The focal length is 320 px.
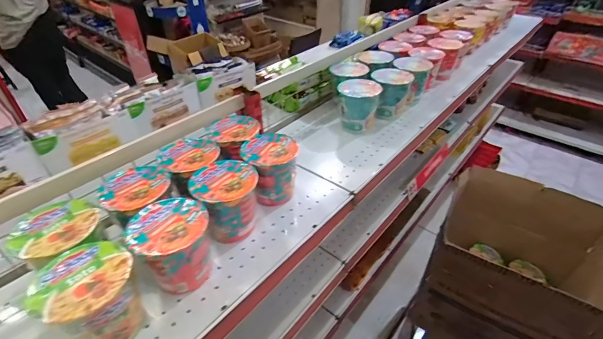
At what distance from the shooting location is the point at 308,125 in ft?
2.933

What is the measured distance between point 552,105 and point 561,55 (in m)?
0.336

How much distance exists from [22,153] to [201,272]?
42.0cm

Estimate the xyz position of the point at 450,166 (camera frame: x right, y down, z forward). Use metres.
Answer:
(0.681, -0.015, 1.484)

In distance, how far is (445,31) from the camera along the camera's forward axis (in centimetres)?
110.2

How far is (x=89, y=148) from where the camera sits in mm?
667

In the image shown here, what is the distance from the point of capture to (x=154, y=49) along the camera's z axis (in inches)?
95.88

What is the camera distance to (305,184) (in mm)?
689

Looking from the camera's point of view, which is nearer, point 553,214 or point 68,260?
point 68,260

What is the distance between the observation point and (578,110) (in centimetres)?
213.6

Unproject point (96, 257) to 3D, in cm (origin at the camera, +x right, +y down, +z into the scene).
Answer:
(-25.7, 11.1, 40.9)

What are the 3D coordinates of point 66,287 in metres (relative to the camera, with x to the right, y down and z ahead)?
(-0.268, 0.134, 0.370)

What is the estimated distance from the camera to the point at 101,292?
0.370 m

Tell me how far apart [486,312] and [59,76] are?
2.758 m

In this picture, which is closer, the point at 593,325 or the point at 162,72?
the point at 593,325

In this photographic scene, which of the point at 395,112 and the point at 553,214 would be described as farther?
the point at 553,214

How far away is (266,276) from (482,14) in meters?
1.271

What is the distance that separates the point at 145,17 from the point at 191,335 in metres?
2.538

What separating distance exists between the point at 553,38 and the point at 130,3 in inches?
108.34

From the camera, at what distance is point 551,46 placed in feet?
6.195

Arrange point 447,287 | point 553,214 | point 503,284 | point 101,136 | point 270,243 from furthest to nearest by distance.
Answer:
point 553,214 → point 447,287 → point 503,284 → point 101,136 → point 270,243

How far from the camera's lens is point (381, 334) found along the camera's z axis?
1.286 m

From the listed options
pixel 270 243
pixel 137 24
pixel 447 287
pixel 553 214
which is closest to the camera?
pixel 270 243
